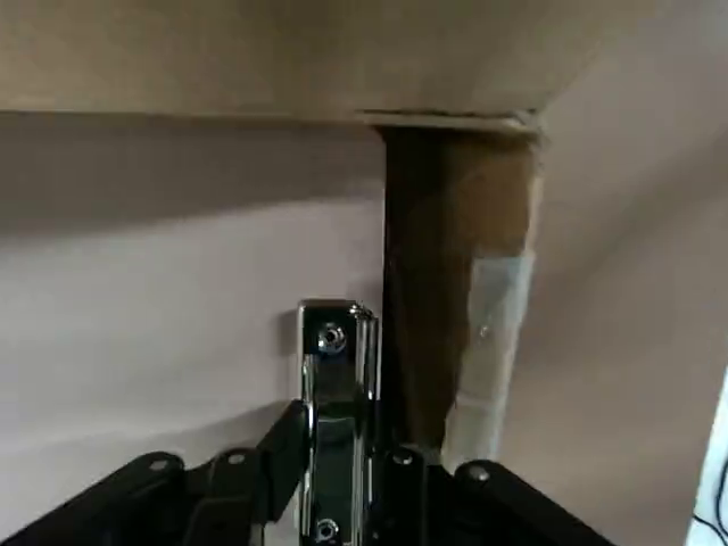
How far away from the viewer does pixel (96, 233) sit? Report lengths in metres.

0.153 metres

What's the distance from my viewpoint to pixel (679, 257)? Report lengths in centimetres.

37.8 centimetres

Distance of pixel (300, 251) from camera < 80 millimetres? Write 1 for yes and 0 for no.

0

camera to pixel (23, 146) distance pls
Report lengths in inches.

5.5 inches

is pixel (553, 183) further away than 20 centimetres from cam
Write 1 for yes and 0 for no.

1

